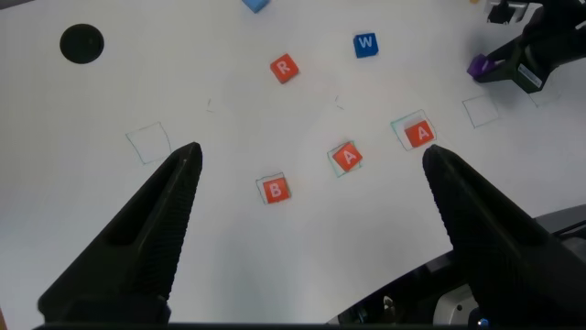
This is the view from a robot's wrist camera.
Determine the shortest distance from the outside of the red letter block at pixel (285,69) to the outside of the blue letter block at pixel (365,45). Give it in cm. 9.3 centimetres
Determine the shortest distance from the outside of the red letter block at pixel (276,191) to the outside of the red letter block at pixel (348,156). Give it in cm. 7.6 centimetres
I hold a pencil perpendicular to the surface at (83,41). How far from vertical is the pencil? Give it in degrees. 1 deg
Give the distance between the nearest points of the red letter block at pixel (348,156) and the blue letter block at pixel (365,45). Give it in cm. 13.2 centimetres
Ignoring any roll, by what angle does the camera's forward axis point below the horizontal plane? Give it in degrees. 82 deg
